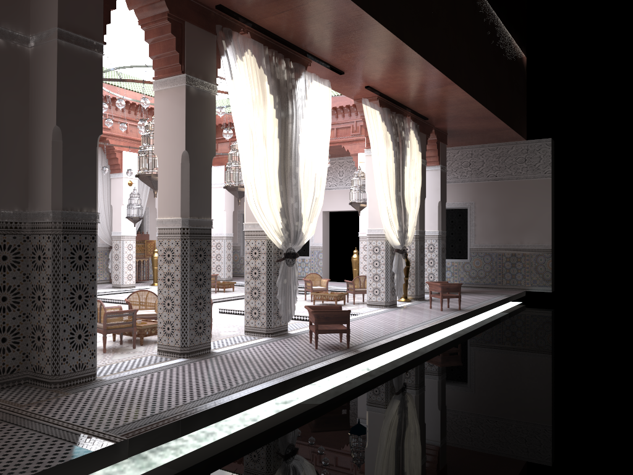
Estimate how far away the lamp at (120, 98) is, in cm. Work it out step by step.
Endpoints: (118, 67), (119, 109)
Real span ~ 36.2 cm
Apparent span = sqrt((119 - 118)**2 + (109 - 67)**2) = 42 px
Focal length ~ 550 px
Depth = focal length * real span / apparent span = 550 * 36.2 / 42 = 474.0 cm
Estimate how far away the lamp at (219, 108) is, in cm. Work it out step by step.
Endpoints: (217, 76), (221, 117)
Real span ~ 37.8 cm
Apparent span = sqrt((221 - 217)**2 + (117 - 76)**2) = 41 px
Depth = focal length * real span / apparent span = 550 * 37.8 / 41 = 507.1 cm
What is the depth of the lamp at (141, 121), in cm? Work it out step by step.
Endpoints: (143, 107), (140, 133)
Real span ~ 28.5 cm
Apparent span = sqrt((143 - 140)**2 + (133 - 107)**2) = 26 px
Depth = focal length * real span / apparent span = 550 * 28.5 / 26 = 602.9 cm
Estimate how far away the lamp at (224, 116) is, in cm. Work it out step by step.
Endpoints: (221, 99), (228, 140)
Real span ~ 31.2 cm
Apparent span = sqrt((228 - 221)**2 + (140 - 99)**2) = 42 px
Depth = focal length * real span / apparent span = 550 * 31.2 / 42 = 408.6 cm
